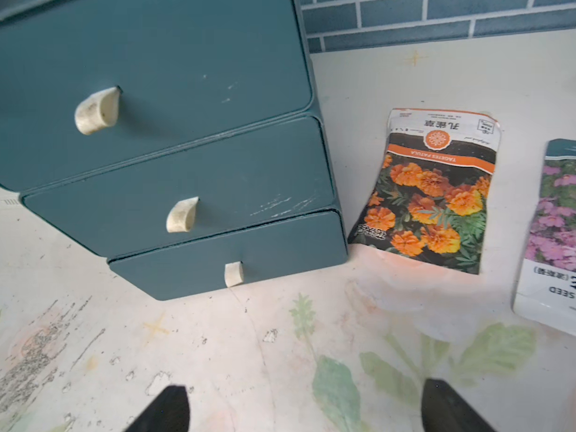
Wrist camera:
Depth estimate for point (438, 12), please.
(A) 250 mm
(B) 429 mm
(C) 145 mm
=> (B) 429 mm
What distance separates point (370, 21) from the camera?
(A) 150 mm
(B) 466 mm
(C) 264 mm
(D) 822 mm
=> (B) 466 mm
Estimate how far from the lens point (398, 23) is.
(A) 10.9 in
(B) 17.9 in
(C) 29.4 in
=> (B) 17.9 in
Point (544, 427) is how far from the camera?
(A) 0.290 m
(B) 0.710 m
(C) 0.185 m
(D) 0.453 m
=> (C) 0.185 m
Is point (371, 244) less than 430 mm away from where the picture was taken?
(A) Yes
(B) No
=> (A) Yes
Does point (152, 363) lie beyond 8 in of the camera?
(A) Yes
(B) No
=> (A) Yes
